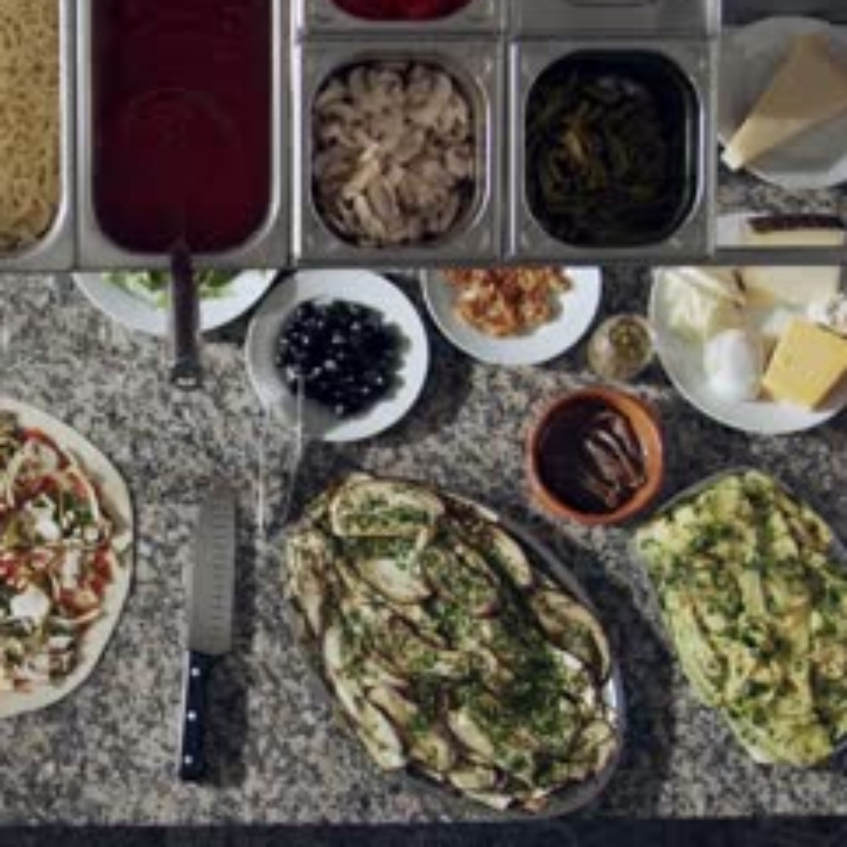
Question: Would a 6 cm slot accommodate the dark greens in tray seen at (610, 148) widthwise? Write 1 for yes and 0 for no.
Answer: 0

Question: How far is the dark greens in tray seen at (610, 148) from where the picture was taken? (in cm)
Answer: 195.5 cm

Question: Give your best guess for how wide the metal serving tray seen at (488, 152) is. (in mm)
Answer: 167 mm

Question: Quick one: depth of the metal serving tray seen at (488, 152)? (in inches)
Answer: 76.4 in

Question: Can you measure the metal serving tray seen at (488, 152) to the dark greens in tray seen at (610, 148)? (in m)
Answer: 0.098 m

